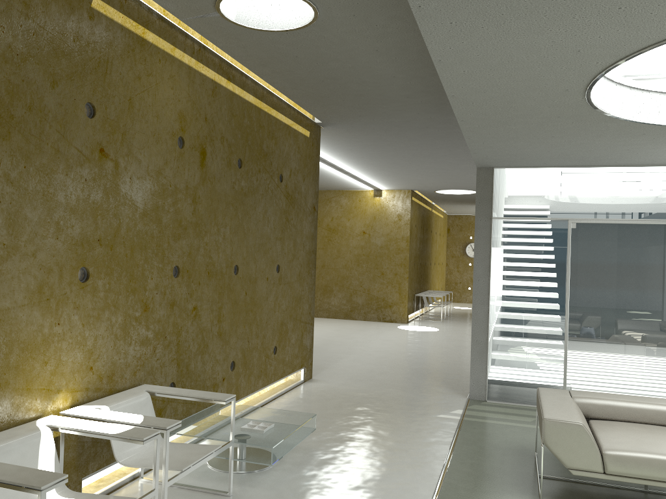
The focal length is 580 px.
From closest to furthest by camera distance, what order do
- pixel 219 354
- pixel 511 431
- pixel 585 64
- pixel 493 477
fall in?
1. pixel 585 64
2. pixel 493 477
3. pixel 219 354
4. pixel 511 431

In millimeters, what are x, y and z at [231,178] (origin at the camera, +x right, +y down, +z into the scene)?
(-923, -650, 5263)

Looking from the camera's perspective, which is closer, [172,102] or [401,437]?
[172,102]

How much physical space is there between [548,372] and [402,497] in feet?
10.6

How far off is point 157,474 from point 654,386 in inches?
209

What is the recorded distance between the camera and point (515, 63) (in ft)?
10.4

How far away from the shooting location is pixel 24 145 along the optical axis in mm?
3046

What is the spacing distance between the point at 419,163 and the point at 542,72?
6.97 m

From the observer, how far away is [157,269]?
4.20 meters

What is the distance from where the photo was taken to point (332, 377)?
7618 millimetres

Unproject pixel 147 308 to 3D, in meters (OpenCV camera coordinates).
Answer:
(-1.32, 0.42, 4.12)

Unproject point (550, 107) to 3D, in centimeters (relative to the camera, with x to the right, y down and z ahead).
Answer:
(152, -99, 402)

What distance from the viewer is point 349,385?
7194 mm

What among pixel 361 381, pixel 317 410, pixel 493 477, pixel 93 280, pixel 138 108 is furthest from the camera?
pixel 361 381

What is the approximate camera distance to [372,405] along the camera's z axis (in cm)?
626

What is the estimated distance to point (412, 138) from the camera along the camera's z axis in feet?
26.5

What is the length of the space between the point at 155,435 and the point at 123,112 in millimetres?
2084

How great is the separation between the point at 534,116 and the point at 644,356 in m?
3.35

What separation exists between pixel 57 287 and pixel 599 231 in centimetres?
540

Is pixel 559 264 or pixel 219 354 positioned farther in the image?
pixel 559 264

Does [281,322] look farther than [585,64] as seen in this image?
Yes

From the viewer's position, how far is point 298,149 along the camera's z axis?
684cm

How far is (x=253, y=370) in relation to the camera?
5.82 meters
